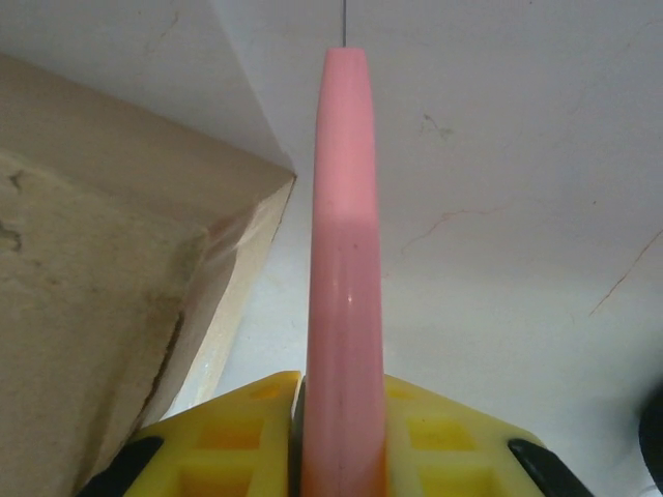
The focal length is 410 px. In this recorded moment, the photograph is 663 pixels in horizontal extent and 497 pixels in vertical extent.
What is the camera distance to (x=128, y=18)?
0.621 ft

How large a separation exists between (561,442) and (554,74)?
0.213 metres

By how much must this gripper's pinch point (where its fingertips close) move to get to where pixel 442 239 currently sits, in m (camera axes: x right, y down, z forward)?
(0.059, -0.038, 0.122)

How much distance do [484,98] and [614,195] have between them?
87 millimetres

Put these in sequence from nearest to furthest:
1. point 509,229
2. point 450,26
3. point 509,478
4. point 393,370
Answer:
point 509,478 < point 450,26 < point 509,229 < point 393,370

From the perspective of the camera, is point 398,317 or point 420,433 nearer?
point 420,433

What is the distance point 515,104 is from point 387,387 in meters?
0.173

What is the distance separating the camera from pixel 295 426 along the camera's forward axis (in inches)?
2.75

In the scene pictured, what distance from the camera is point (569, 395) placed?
23.9 cm

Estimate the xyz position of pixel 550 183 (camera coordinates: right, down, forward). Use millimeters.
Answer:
(114, -33, 209)

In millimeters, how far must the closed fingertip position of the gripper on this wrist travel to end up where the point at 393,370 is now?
150

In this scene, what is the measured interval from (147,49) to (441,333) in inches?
8.31

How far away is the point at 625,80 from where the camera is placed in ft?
0.646

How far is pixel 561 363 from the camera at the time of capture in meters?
0.234

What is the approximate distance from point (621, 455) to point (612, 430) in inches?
0.77

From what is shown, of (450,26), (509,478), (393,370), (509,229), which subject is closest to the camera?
(509,478)

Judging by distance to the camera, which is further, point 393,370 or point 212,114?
point 393,370

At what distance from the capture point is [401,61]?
195 millimetres

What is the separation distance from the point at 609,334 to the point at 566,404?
4.9 cm

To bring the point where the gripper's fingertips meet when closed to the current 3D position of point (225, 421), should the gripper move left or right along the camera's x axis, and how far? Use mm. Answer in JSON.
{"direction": "left", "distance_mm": 20}

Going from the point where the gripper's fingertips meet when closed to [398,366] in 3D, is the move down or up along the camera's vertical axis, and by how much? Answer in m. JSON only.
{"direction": "down", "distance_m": 0.034}

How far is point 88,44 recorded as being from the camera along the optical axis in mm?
192

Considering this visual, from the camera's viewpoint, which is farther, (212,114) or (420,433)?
(212,114)

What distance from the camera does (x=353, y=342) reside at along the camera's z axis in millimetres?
62

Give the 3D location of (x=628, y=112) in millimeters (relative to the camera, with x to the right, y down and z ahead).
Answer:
(149, -68, 201)

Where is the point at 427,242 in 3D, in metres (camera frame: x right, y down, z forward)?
(0.052, -0.003, 0.217)

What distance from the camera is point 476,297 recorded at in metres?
0.224
